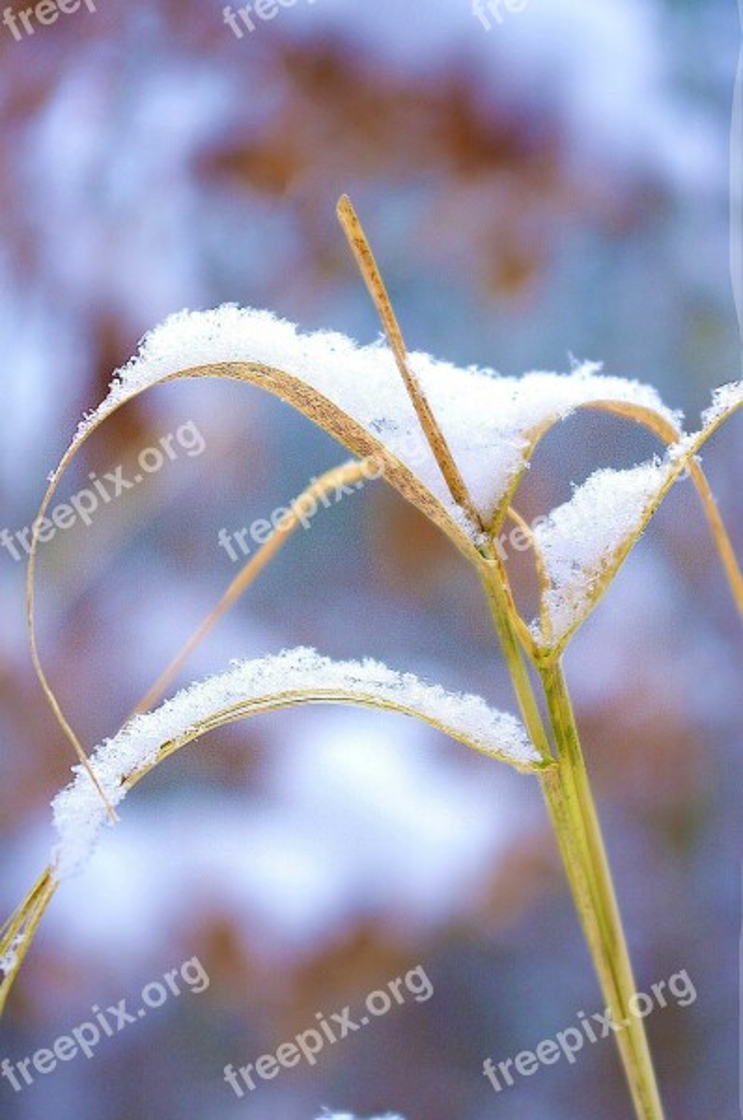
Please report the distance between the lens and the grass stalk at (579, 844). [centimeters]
approx. 19.2 cm

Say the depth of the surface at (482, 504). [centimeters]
approx. 18.2 cm

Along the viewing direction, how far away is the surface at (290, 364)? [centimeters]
approx. 17.9 cm

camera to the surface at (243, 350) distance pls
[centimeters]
approx. 17.8 cm

